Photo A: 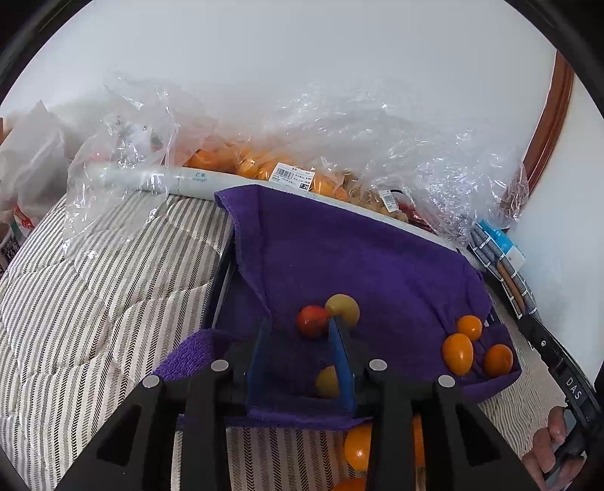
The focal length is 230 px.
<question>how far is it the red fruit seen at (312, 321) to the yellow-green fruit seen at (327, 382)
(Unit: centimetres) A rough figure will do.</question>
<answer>4</answer>
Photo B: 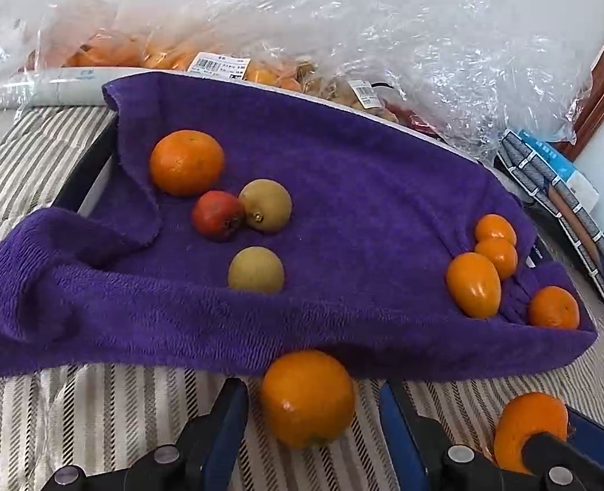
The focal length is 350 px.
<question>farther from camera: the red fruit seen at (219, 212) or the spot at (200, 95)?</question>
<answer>spot at (200, 95)</answer>
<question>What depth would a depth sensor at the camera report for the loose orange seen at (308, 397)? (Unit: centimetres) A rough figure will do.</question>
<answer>10</answer>
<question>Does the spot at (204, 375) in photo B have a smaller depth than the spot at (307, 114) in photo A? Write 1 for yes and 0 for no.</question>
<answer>1</answer>
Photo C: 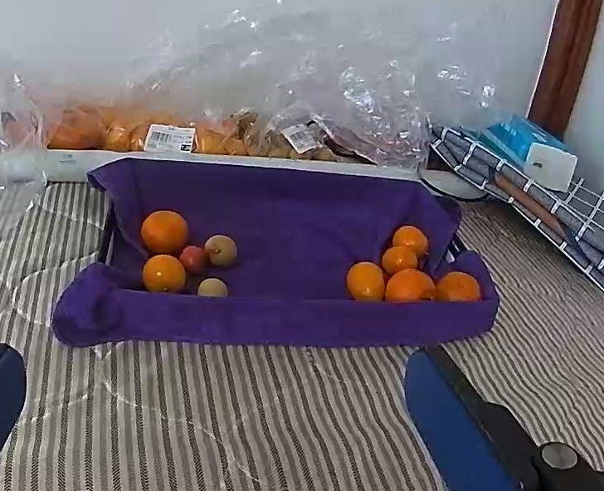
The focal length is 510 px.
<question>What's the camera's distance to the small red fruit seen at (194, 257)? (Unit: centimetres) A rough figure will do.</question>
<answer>41</answer>
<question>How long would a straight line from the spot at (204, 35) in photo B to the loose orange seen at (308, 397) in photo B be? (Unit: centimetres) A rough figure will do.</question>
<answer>37</answer>
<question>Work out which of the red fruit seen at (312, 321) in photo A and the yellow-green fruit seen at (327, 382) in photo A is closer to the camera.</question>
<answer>yellow-green fruit</answer>
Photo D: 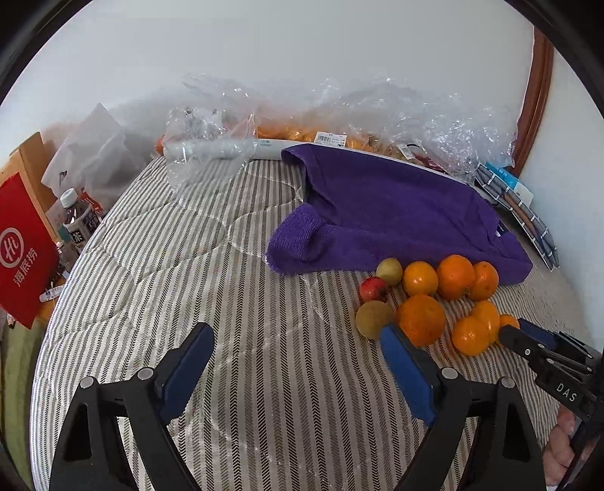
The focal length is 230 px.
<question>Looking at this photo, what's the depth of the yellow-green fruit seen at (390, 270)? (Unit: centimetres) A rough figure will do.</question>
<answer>18</answer>
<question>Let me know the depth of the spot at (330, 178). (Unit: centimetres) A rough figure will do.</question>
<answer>31</answer>
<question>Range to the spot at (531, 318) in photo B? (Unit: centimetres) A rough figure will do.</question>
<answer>20</answer>
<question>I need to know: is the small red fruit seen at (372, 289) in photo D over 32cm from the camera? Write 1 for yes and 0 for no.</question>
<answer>0</answer>
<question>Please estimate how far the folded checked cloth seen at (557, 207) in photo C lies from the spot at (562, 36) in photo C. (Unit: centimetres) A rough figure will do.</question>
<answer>38</answer>
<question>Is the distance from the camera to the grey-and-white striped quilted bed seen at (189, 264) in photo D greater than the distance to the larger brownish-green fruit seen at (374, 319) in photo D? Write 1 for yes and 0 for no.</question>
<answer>1</answer>
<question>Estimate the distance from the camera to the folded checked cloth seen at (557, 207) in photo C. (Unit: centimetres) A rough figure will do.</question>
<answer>54</answer>
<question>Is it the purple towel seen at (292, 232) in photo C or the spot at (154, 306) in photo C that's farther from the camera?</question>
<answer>purple towel seen at (292, 232) in photo C</answer>
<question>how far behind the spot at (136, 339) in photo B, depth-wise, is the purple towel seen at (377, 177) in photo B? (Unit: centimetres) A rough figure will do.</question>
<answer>16</answer>
